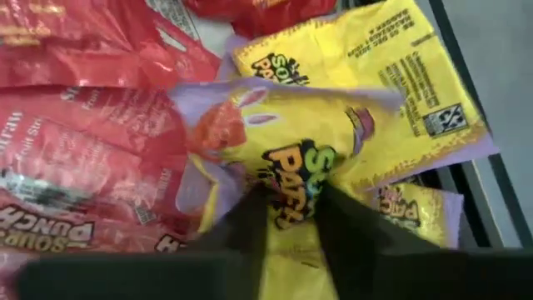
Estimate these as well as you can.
In this photo, of point (x=186, y=284) and point (x=354, y=166), the more distant one is point (x=354, y=166).
Measured from the camera, point (x=167, y=71) is 0.100 m away.
The camera is separated from the yellow packet seen at (x=287, y=159) by 0.084 m.
The picture puts point (x=299, y=62) at a depth of 0.100 m.
